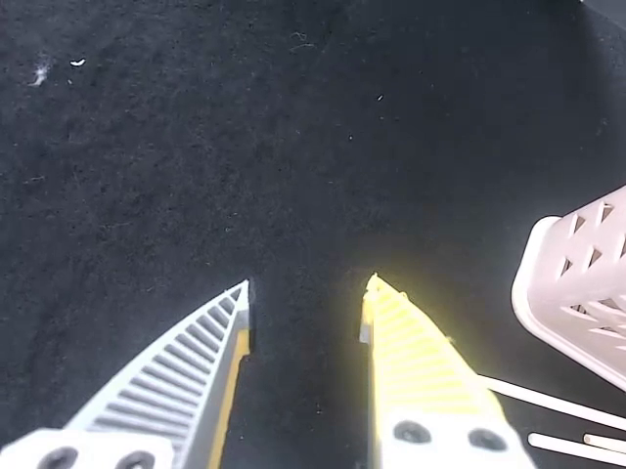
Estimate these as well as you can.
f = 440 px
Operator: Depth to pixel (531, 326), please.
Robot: approx. 214 millimetres
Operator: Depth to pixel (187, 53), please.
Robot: approx. 226 millimetres
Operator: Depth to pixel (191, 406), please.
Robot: approx. 84 millimetres
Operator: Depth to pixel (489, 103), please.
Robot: approx. 261 millimetres
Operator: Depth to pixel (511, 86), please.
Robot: approx. 269 millimetres
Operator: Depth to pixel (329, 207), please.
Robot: approx. 216 millimetres
